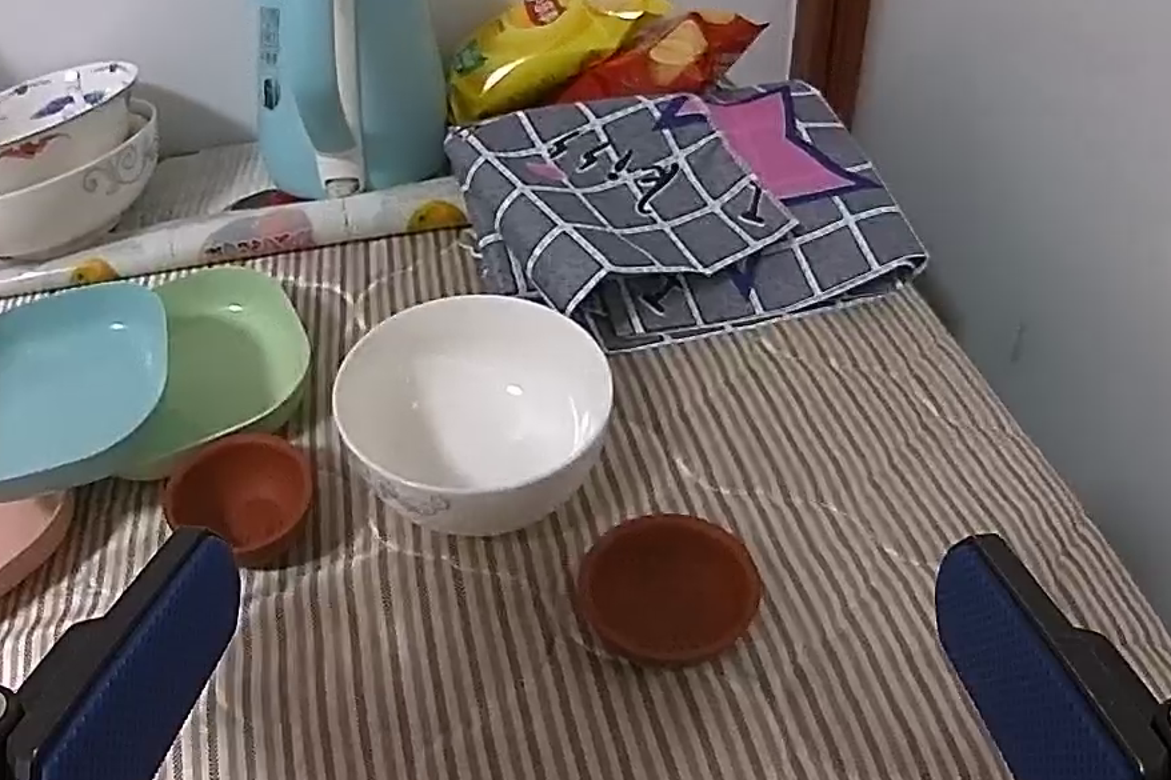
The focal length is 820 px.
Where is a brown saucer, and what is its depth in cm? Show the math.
Position in the image: (670, 586)
Edges: (572, 590), (763, 590)
Size in the image = 763 - 572 = 191 px
Physical size ~ 7.5 cm
Distance from the camera = focal length * physical size / size in the image = 820 * 7.5 / 191 = 32.2 cm
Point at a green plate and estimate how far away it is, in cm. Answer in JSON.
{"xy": [232, 347], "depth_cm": 45.1}
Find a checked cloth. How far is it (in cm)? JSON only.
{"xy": [687, 191], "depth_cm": 51.5}
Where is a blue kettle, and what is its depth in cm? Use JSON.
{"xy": [344, 47], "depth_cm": 48.0}
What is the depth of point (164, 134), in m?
0.645
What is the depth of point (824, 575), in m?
0.341
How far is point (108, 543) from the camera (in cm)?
33.8
